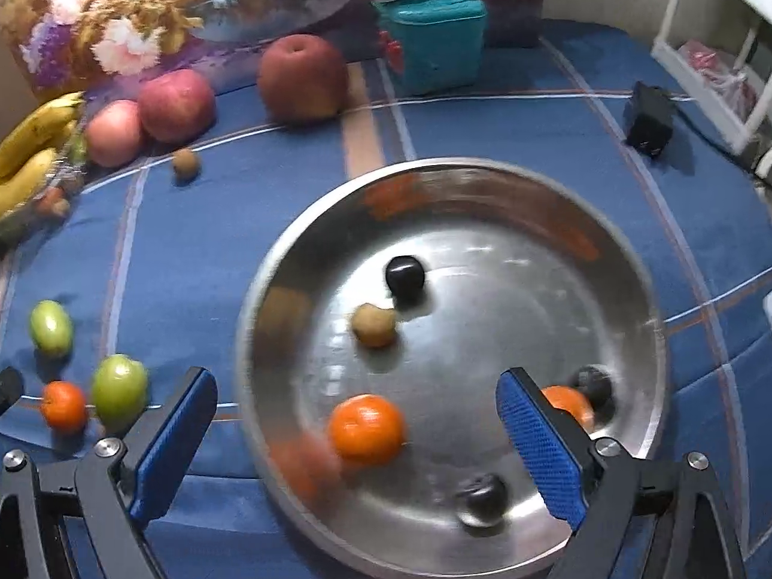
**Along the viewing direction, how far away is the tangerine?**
18.1 cm.

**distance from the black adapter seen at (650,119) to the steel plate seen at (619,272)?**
15.3 cm.

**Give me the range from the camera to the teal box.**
23.9 cm.

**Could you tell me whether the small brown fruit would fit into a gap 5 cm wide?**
Yes.

